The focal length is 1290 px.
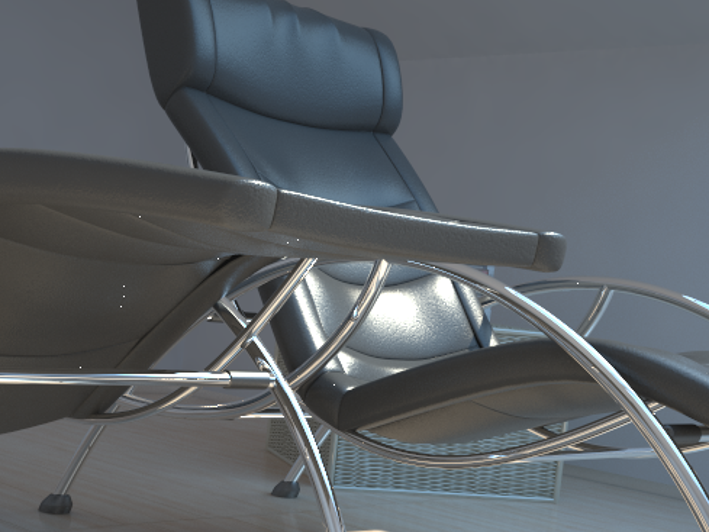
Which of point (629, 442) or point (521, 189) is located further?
point (521, 189)

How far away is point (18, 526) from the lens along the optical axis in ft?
8.88

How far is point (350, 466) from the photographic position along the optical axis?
370 cm

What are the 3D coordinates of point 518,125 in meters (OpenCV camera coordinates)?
(0.60, -0.52, 4.84)

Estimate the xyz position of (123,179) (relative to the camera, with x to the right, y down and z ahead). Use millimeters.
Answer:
(-245, -92, 1362)

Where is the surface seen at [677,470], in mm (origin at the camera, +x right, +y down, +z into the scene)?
(471, 299, 1892)

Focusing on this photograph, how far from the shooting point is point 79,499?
10.2 ft

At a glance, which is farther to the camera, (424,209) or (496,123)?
(496,123)

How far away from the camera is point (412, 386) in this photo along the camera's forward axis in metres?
2.28

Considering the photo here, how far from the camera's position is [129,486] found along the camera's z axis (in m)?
3.36

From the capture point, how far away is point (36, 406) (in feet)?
7.35

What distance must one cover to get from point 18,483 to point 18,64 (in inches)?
98.0

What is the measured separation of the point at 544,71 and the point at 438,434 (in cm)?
254

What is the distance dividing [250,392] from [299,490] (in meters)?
2.22

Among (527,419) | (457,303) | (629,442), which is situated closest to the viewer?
(527,419)

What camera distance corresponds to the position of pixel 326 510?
2056mm

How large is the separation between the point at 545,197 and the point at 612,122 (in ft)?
1.18

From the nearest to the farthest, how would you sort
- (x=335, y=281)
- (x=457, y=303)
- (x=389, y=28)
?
(x=335, y=281), (x=457, y=303), (x=389, y=28)

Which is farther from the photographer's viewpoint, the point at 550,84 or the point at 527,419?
the point at 550,84

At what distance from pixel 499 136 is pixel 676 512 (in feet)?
5.25

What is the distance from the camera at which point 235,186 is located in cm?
128

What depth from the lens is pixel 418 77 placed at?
17.0 feet

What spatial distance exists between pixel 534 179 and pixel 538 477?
1310 millimetres
